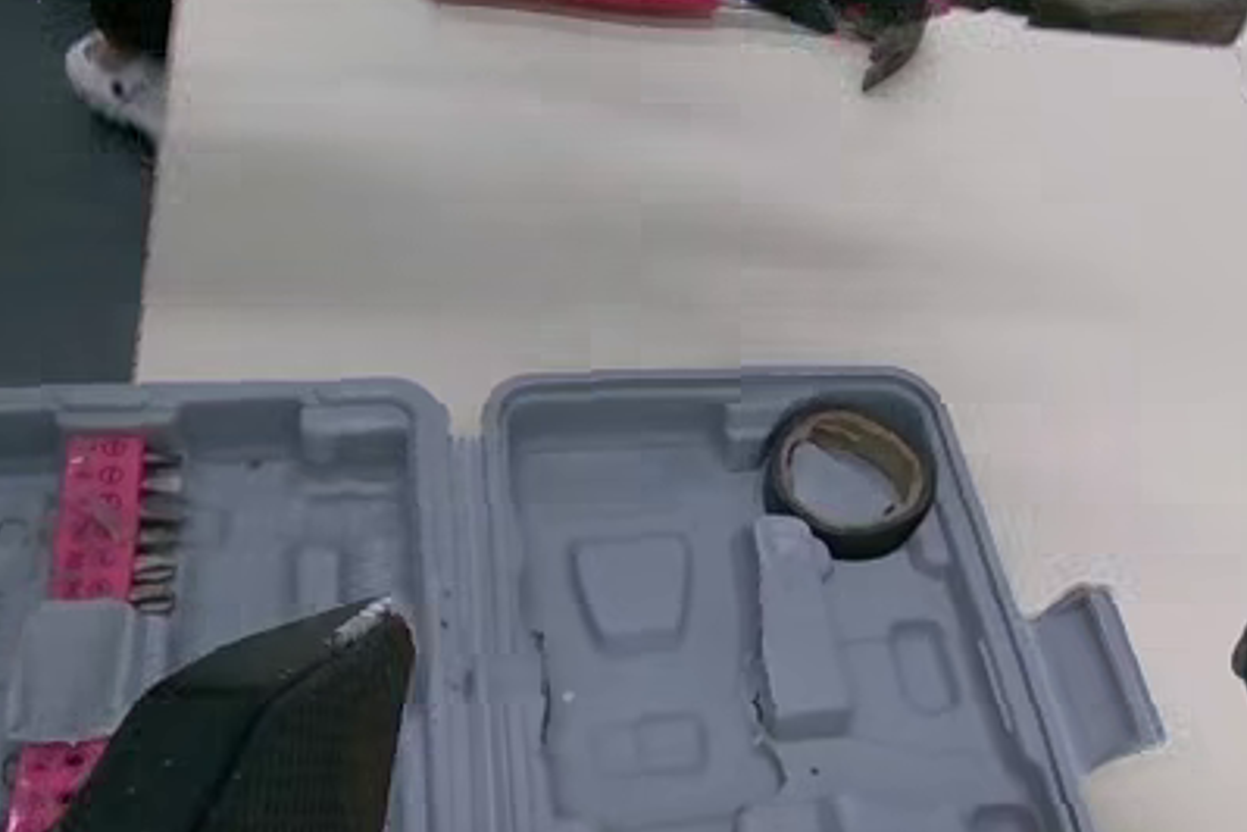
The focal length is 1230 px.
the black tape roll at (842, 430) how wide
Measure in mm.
43 millimeters
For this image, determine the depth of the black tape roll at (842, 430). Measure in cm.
31.8 centimeters
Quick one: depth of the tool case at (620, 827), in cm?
25.8 centimeters
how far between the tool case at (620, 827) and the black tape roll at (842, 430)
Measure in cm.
12.0 centimeters
